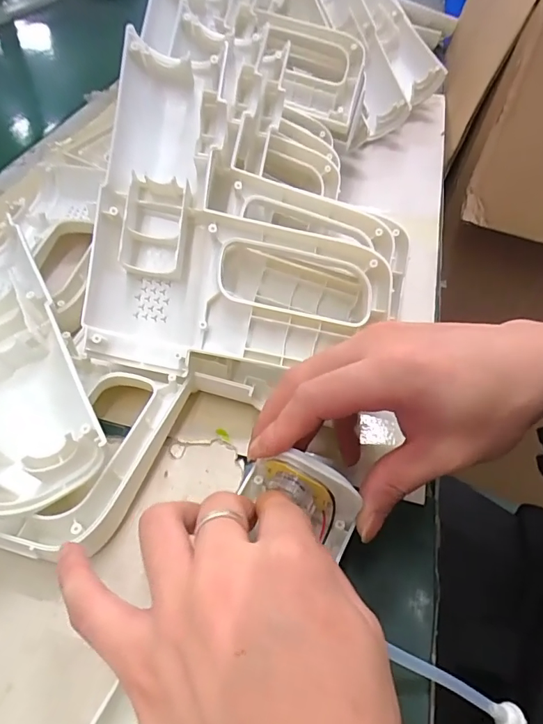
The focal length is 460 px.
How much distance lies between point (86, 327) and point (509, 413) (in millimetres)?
226

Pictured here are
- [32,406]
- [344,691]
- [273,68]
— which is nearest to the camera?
[344,691]

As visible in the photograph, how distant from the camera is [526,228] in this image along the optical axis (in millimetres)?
514

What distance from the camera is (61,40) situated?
1.55 m

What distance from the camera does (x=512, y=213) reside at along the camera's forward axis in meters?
0.51

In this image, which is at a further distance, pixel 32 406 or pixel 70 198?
pixel 70 198

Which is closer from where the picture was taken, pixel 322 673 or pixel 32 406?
pixel 322 673

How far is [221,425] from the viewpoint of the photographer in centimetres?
29.8

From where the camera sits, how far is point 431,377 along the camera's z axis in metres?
0.20

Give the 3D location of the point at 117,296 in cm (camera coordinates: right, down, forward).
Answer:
(-9.8, -4.1, 29.3)

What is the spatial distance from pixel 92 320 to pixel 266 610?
205mm

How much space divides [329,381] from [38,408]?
0.17 meters

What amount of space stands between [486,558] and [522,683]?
8.1 cm

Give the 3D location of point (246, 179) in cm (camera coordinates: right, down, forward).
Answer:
(-1.7, -12.5, 31.6)

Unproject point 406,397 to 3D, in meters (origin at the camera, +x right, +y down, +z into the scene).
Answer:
(0.057, 0.015, 0.196)

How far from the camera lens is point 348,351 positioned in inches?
8.59

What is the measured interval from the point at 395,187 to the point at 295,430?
1.262 ft

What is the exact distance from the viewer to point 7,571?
23.5cm

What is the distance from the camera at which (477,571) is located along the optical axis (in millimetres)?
337

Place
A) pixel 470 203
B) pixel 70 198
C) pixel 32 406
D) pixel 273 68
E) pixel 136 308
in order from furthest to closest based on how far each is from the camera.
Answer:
pixel 470 203 → pixel 70 198 → pixel 273 68 → pixel 136 308 → pixel 32 406

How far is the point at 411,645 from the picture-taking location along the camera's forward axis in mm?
227

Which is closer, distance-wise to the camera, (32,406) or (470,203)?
(32,406)

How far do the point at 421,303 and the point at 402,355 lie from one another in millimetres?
225
